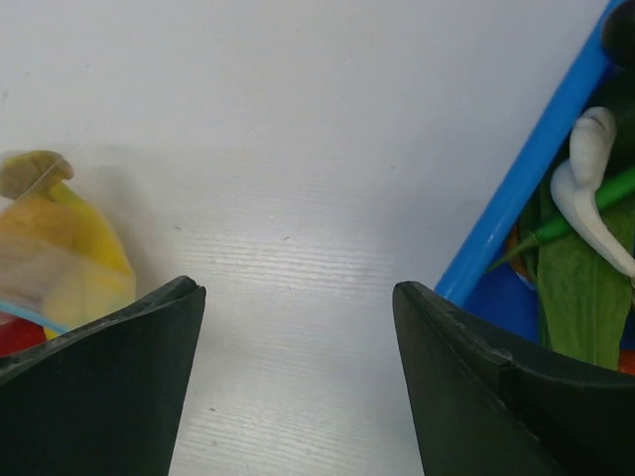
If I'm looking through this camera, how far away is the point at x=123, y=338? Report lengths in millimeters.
Approximately 89 millimeters.
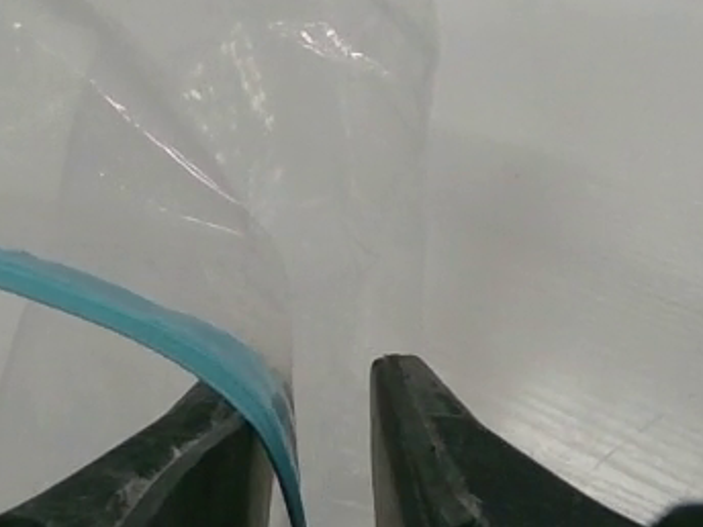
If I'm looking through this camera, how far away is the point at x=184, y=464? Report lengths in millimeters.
Approximately 92 millimeters.
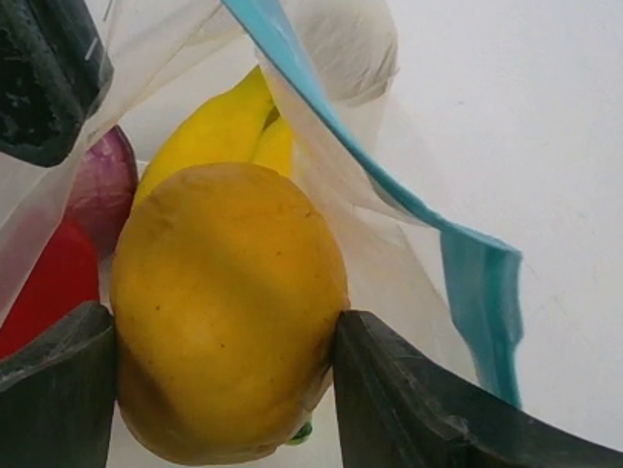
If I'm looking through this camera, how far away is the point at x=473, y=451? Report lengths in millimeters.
Approximately 72 millimeters.
